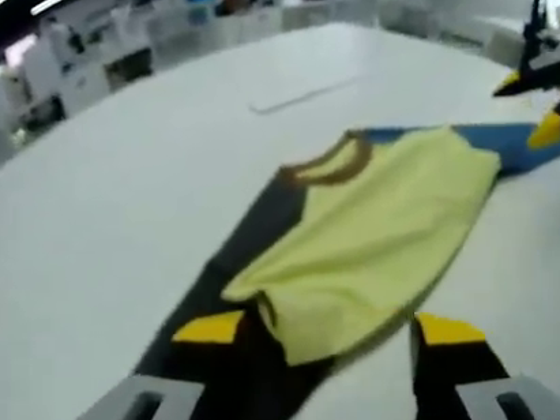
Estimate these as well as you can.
Q1. Please compute the straight-line distance between the yellow garment @ [371, 237] and the brown collar @ [337, 160]. No need to be exact.
A1. 133 mm.

Q2. Distance, the white table @ [85, 231] to pixel [521, 228]? No need to be exact.
A2. 541 mm.

Q3. Camera distance of the white table @ [85, 231]? No need to be exact.
A3. 337 mm.

Q4. What is the distance between pixel [280, 356] and pixel [541, 307], measured point to point? No need to be exact.
A4. 233 mm.

Q5. Checking: how far is the brown collar @ [337, 160] from my camera right now? No need to be exact.
A5. 353 mm.

Q6. pixel [465, 8] or pixel [390, 246] nearer to camera
A6. Pixel [390, 246].

Q7. Where along the depth axis is pixel [521, 228], counting from the camera? No need to be exact.
A7. 232 mm.

Q8. Distance of the yellow garment @ [371, 237] from the lens? No need to be exact.
A8. 255 mm.

